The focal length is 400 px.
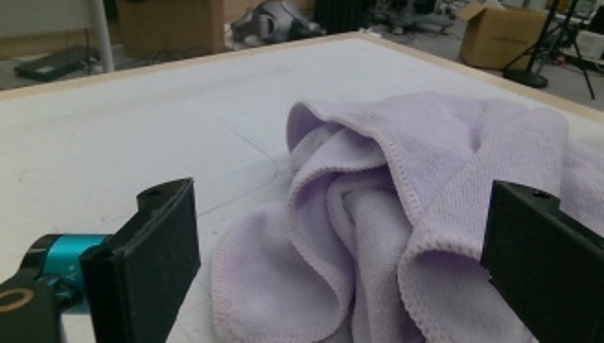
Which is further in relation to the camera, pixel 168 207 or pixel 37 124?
pixel 37 124

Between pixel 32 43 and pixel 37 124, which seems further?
pixel 32 43

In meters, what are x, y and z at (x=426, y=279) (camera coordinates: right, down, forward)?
(0.035, 0.030, 0.111)

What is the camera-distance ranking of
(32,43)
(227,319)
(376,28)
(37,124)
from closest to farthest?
(227,319), (37,124), (32,43), (376,28)

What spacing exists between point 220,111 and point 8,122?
16.4 centimetres

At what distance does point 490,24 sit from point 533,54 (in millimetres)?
321

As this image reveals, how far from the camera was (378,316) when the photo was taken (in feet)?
0.470

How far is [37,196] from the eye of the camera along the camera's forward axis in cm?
24.0

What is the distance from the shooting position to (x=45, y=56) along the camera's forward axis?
6.796 feet

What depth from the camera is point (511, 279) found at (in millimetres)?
85

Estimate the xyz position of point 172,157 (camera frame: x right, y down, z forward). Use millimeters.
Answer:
(-94, -10, 290)

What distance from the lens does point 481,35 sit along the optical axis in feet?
8.472

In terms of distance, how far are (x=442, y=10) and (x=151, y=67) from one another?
153.55 inches

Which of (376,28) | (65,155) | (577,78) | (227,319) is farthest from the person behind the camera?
(376,28)

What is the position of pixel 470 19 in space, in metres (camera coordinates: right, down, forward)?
(1.115, -1.004, 2.665)

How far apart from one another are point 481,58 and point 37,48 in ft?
8.558

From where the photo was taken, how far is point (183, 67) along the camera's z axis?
0.442 m

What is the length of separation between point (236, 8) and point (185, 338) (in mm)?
2776

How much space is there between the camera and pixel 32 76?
1886 millimetres

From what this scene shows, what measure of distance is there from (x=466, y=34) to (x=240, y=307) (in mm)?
2953

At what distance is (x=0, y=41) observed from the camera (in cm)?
199.9

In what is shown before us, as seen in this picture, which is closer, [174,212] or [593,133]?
[174,212]

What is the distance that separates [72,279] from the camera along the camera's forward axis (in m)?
0.072
